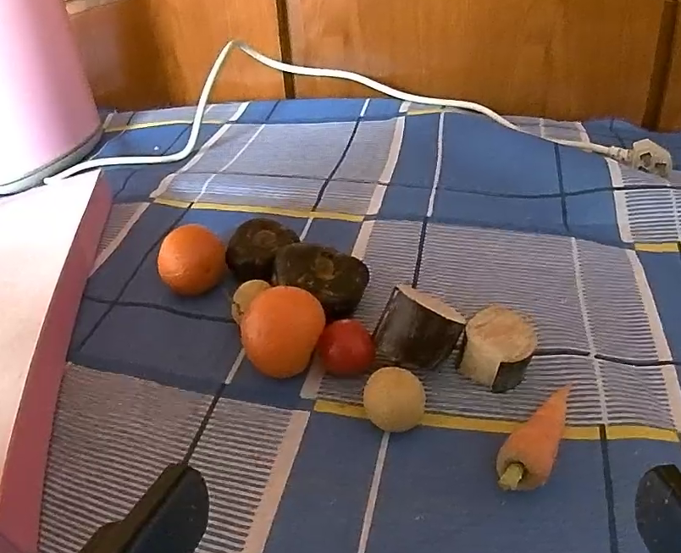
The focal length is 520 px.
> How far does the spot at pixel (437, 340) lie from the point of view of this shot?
Around 212 mm
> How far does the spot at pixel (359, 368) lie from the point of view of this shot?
Around 226 mm
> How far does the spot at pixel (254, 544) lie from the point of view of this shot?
Around 167 mm
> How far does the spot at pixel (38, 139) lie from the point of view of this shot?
Around 428 mm
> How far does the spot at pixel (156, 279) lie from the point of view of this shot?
Around 301 mm
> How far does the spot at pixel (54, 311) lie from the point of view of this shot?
Around 241 mm
